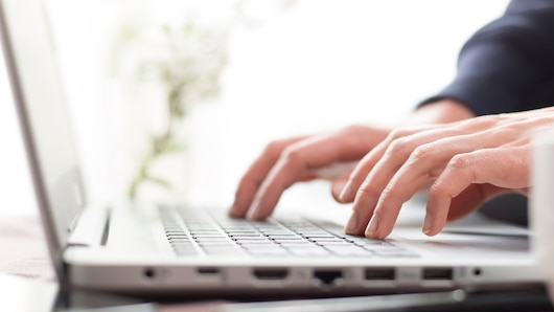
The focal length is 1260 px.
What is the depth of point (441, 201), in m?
0.575
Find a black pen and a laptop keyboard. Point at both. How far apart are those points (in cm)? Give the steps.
Black pen: at (379, 307), depth ≈ 45.7 cm
Laptop keyboard: at (263, 238), depth ≈ 60.9 cm
Gap in the image plane ≈ 5.3 cm
Depth gap = 60.9 − 45.7 = 15.2 cm
Distance = √(gap in the image plane² + depth gap²) = √(5.3² + 15.2²) = 16.1 cm
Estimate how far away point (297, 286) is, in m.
0.491
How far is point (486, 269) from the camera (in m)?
0.502
